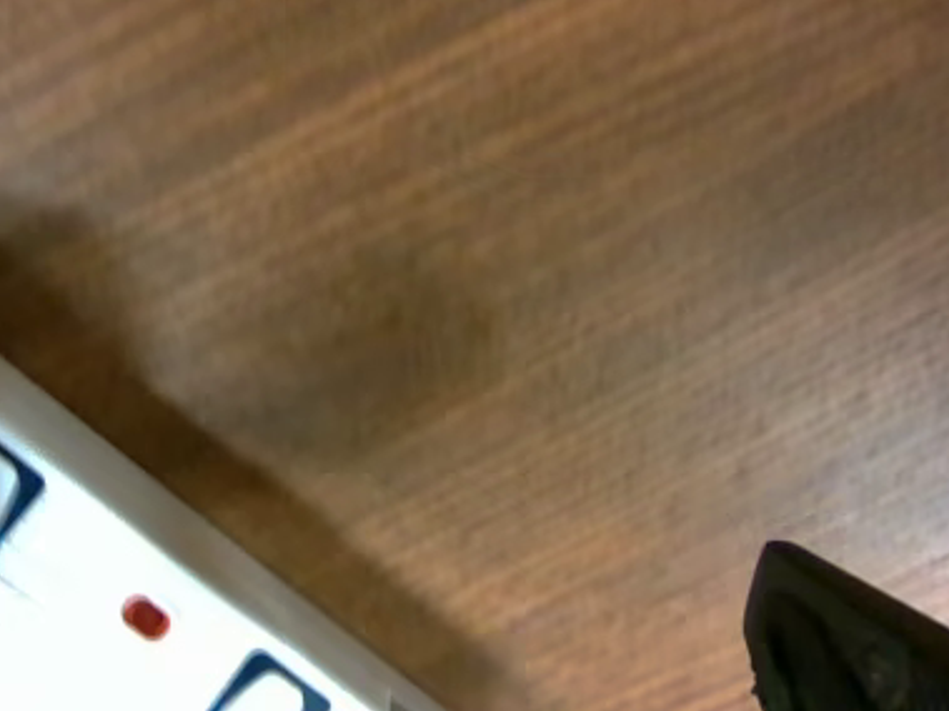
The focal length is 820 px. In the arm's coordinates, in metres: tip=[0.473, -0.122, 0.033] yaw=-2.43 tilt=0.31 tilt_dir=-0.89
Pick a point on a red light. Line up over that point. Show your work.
Red light: at (146, 617)
Spot straight below the gripper: (356, 460)
Offset right in the image ≈ -0.031 m
Offset up in the image ≈ -0.017 m
Image right, in the arm's axes = (cos(yaw), sin(yaw)) = (cos(-2.43), sin(-2.43)) = (-0.757, -0.653)
Image up, in the arm's axes = (-sin(yaw), cos(yaw)) = (0.653, -0.757)
Move = offset right × image right + offset up × image up = -0.031 × (-0.757, -0.653) + (-0.017) × (0.653, -0.757) = (0.012, 0.033) m
Target = tip + move = (0.473, -0.122) + (0.012, 0.033) = (0.485, -0.089) m
Distance to move = √(0.012² + 0.033²) = 0.035 m
Already lined up (within 0.02 m)? 0.035 ≥ 0.02, so no
